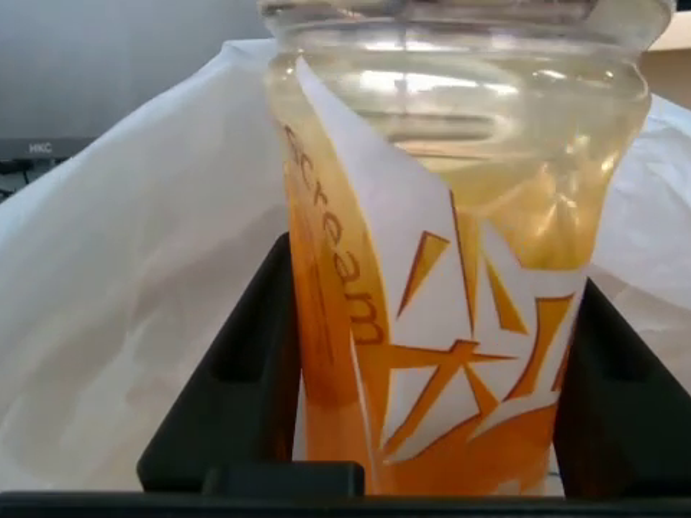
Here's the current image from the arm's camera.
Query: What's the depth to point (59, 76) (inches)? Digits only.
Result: 15.1
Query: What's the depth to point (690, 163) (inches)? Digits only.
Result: 7.0
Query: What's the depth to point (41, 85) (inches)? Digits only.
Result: 15.2
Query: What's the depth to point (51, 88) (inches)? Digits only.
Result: 15.2
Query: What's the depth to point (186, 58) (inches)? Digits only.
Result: 14.0
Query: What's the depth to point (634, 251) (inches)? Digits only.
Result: 7.4
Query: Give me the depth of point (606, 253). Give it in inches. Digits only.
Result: 7.5
